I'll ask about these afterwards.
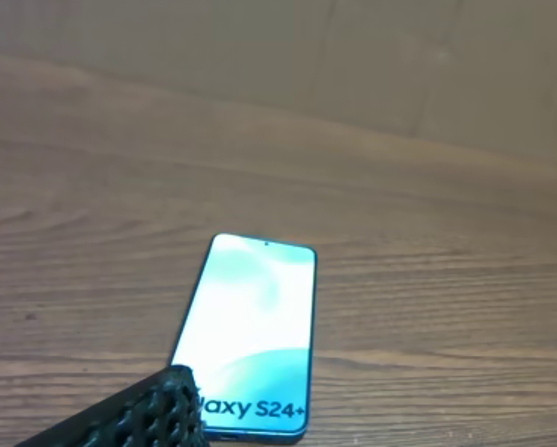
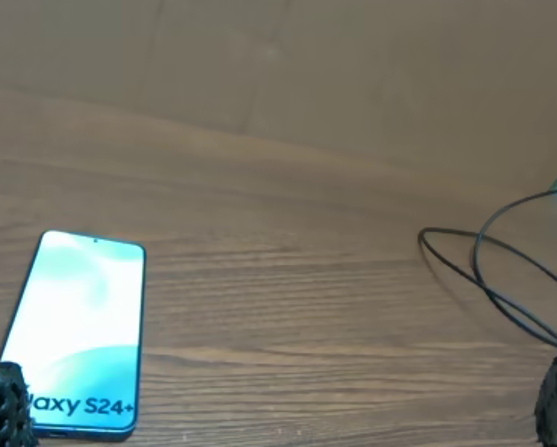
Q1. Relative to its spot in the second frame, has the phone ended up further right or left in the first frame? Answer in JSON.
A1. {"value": "right"}

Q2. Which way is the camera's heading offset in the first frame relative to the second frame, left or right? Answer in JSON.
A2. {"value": "left"}

